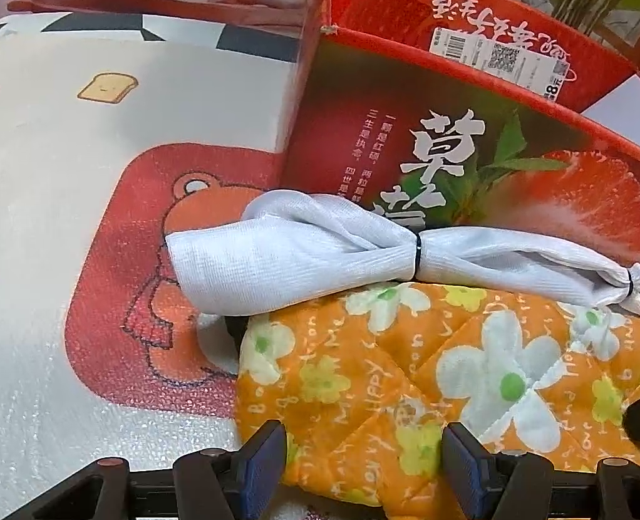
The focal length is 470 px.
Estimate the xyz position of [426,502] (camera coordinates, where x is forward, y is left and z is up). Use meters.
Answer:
(0.128, -0.032, -0.074)

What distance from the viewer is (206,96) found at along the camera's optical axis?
1.039 feet

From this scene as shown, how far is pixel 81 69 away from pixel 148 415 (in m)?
0.287

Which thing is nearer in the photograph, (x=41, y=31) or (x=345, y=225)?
(x=345, y=225)

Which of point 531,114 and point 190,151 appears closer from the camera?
point 531,114

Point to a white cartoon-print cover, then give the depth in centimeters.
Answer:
[26,210], 21.3 centimeters

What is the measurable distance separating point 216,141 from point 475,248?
17.7 centimetres

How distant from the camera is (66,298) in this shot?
0.614ft

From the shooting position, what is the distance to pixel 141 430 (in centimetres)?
16.1

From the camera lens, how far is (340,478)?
13.3 centimetres

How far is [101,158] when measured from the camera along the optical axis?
0.820ft

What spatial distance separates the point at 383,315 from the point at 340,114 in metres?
0.073

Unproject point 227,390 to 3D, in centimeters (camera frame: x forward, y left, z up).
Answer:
(17.9, 3.7, -5.1)

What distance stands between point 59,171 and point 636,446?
320 millimetres

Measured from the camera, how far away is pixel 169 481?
90 mm

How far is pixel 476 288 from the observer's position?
6.69 inches

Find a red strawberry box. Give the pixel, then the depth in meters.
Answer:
[528,166], 0.175 meters

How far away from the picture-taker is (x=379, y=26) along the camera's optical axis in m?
0.343

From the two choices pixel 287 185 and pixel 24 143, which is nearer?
pixel 287 185
